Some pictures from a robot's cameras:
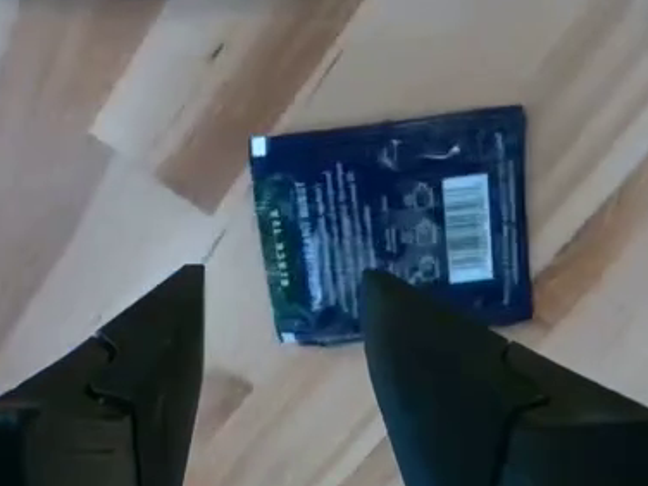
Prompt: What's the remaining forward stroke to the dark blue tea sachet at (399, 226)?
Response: approx. 0.053 m

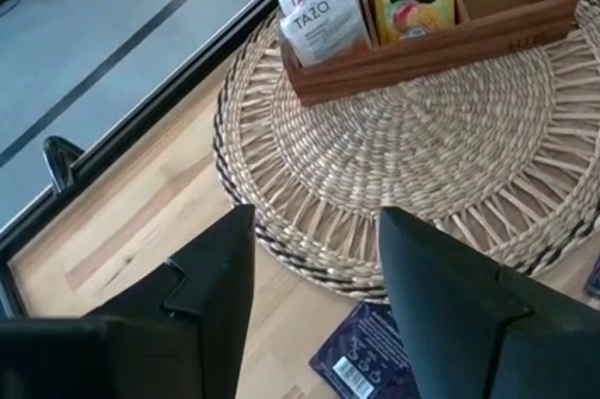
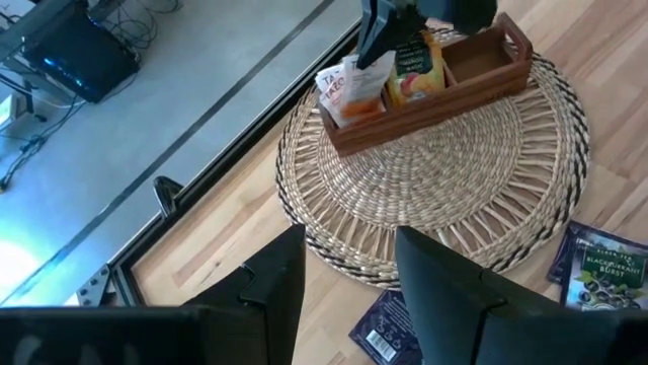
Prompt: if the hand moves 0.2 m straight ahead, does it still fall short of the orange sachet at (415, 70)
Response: yes

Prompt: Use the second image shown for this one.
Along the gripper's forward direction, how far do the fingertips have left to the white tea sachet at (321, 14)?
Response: approx. 0.292 m

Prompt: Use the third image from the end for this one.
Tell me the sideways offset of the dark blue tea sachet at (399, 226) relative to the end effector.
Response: right by 0.034 m

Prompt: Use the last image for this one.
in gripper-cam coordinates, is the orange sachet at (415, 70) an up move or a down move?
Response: up

